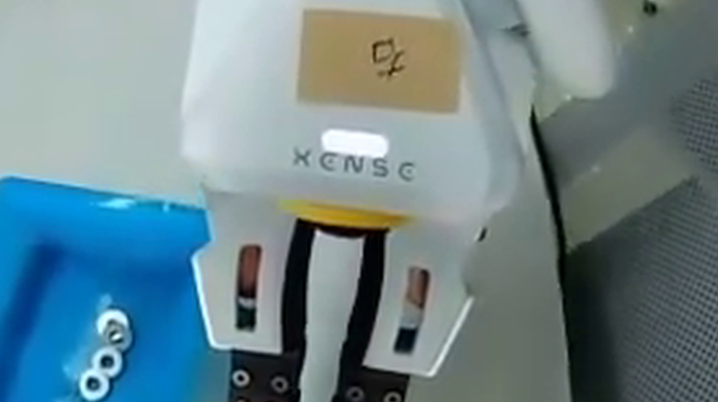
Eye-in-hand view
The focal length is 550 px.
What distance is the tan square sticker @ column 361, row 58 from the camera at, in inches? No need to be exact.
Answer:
3
